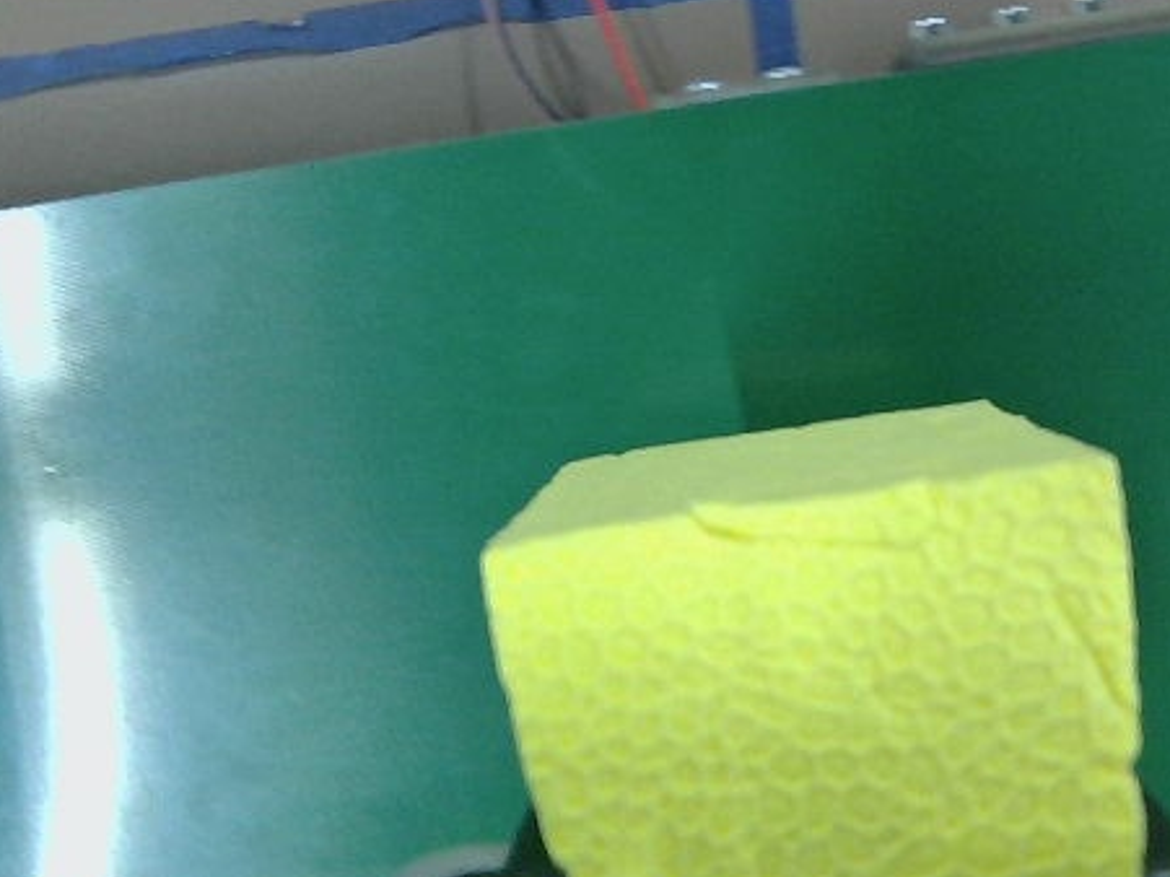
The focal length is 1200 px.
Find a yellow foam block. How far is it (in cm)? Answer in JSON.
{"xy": [818, 660], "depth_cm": 11.2}
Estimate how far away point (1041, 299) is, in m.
0.212
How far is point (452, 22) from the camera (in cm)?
28.4
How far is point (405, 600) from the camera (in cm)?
21.4
